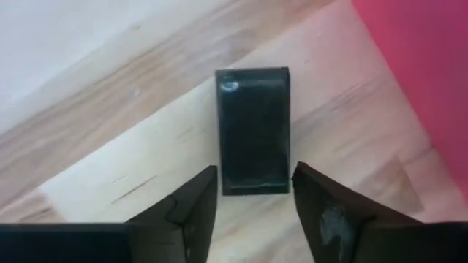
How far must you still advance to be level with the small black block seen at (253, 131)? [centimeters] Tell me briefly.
Estimated 0.7 cm.
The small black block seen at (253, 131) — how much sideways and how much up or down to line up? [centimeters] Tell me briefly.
Translate 0.2 cm left and 1.9 cm up.
